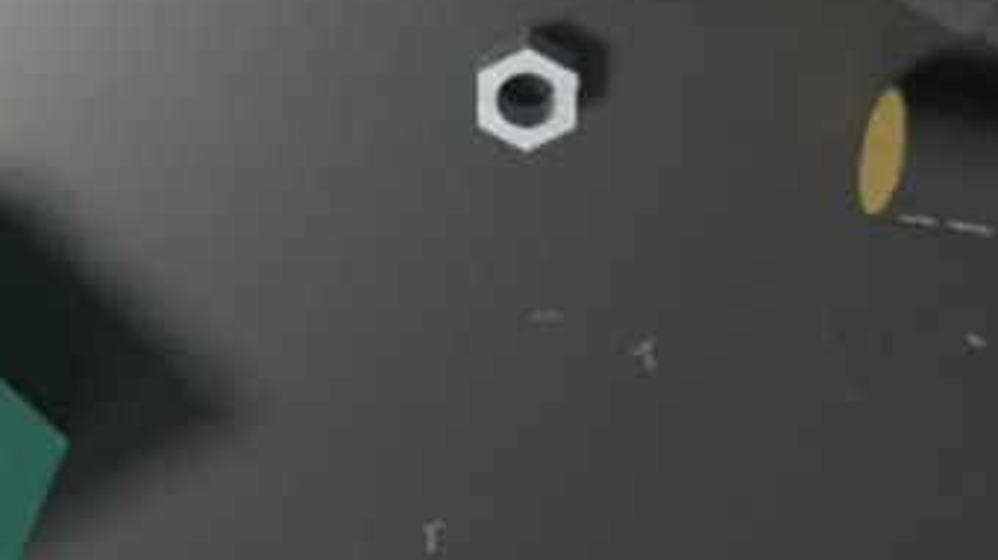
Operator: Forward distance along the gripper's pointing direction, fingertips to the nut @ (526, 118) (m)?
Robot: Approximately 0.094 m
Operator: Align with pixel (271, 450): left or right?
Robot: Left
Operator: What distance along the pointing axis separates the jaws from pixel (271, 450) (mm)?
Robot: Approximately 96 mm
